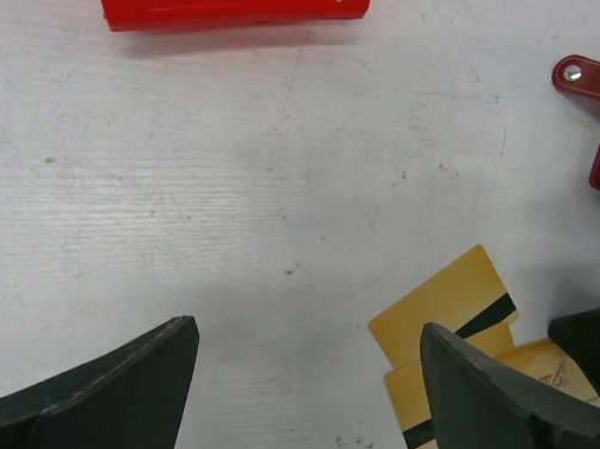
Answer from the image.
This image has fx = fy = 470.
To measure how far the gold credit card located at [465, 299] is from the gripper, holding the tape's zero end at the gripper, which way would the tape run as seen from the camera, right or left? right
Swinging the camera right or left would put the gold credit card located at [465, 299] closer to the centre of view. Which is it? right
